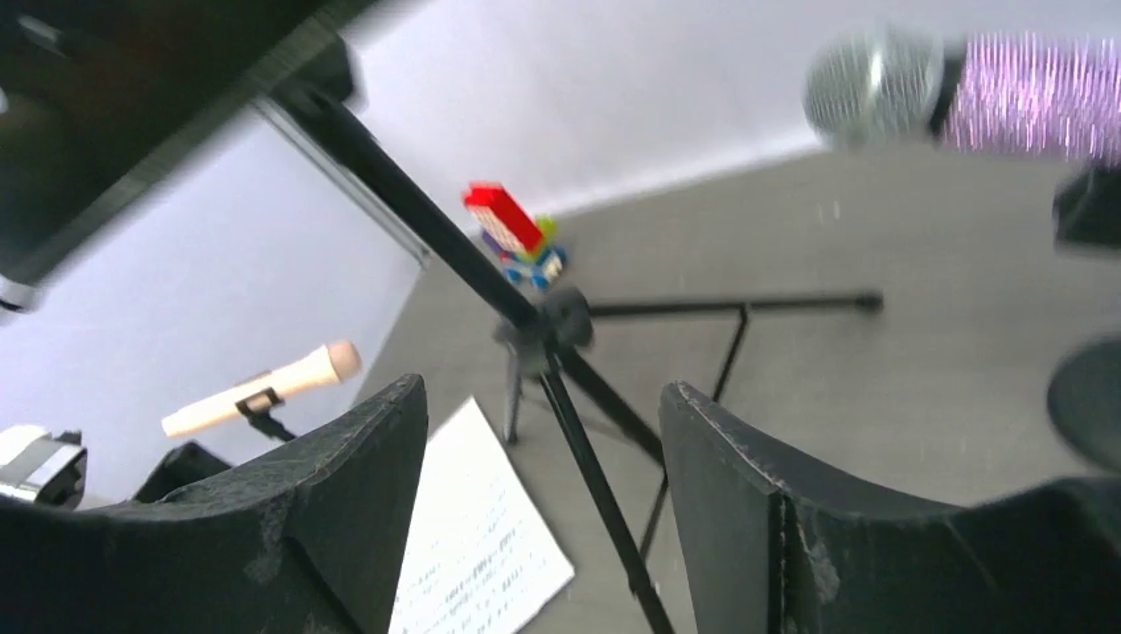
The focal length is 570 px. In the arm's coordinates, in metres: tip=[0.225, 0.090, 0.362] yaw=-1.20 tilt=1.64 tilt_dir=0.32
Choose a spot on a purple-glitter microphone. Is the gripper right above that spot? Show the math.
Purple-glitter microphone: pixel (1006, 93)
Spot straight below the gripper: below the image
Error right in the image ≈ 0.166 m
Error up in the image ≈ 0.128 m
Image right, in the arm's axes = (cos(yaw), sin(yaw)) = (cos(-1.20), sin(-1.20)) = (0.362, -0.932)
Image up, in the arm's axes = (-sin(yaw), cos(yaw)) = (0.932, 0.362)
Move = error right × image right + error up × image up = 0.166 × (0.362, -0.932) + 0.128 × (0.932, 0.362) = (0.179, -0.108) m
Goal = tip + move = (0.225, 0.090) + (0.179, -0.108) = (0.404, -0.018) m
Length of the move = √(0.179² + (-0.108)²) = 0.209 m
Lined up (within 0.02 m)? 0.209 ≥ 0.02, so no
